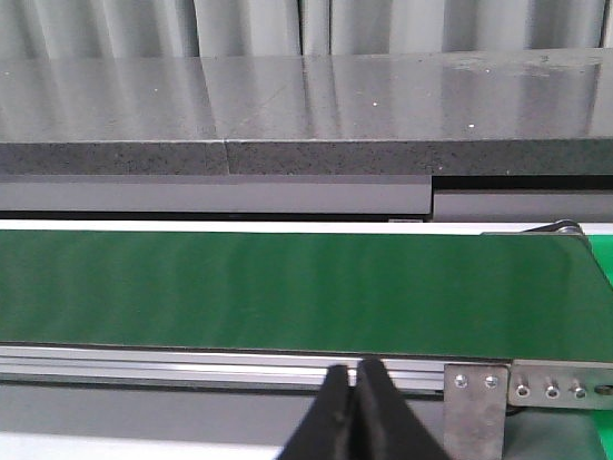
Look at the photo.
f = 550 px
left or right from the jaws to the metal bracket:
right
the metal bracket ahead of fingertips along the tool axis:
15cm
